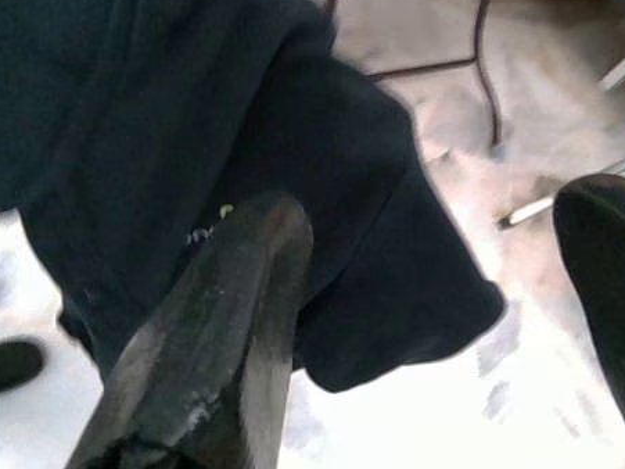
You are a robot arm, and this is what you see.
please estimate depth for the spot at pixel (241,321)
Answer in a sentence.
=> As far as I can tell, the spot at pixel (241,321) is 0.064 m from the camera.
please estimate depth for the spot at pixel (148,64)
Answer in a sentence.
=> As far as I can tell, the spot at pixel (148,64) is 0.157 m from the camera.
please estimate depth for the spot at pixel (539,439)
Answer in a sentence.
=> As far as I can tell, the spot at pixel (539,439) is 1.017 m from the camera.
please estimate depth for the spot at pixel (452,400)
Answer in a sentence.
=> As far as I can tell, the spot at pixel (452,400) is 1.001 m from the camera.
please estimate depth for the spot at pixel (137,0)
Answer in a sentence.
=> As far as I can tell, the spot at pixel (137,0) is 0.148 m from the camera.
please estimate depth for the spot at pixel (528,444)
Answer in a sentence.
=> As far as I can tell, the spot at pixel (528,444) is 1.005 m from the camera.
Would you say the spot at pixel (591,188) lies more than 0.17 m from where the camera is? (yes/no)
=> No.
